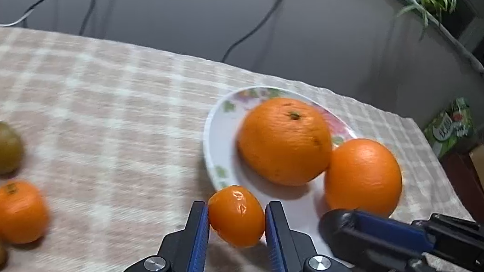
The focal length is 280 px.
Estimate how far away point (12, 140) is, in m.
0.137
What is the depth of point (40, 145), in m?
0.166
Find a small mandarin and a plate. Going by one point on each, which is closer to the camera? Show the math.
Small mandarin: at (236, 217), depth: about 11.5 cm
Plate: at (218, 149), depth: about 19.8 cm
Depths: 11.5 < 19.8
Answer: small mandarin
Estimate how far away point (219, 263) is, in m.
0.168
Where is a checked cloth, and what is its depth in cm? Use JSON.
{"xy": [133, 117], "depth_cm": 22.0}
